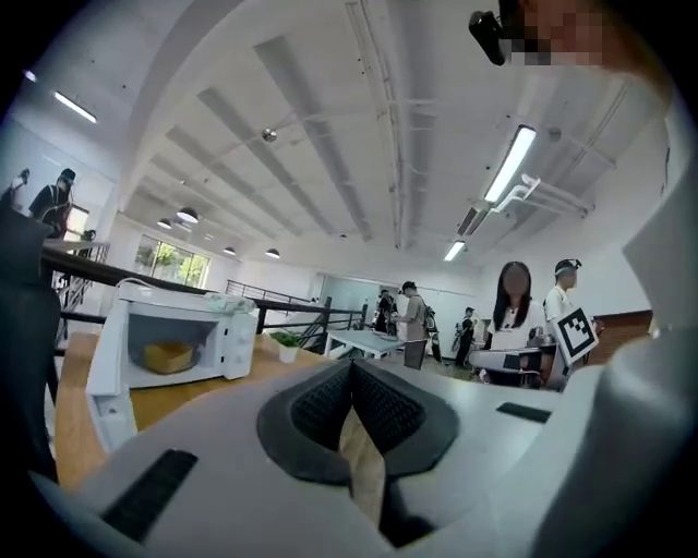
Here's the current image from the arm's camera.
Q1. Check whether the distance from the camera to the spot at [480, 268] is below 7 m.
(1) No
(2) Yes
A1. 2

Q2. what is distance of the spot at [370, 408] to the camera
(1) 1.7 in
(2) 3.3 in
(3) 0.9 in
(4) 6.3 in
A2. 2

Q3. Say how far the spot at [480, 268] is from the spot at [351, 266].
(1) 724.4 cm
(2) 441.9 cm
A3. 2

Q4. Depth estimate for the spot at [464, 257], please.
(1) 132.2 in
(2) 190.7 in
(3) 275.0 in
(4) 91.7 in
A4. 2

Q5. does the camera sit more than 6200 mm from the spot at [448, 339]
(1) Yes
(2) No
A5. 2

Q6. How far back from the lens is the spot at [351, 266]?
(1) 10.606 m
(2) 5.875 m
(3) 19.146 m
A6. 2

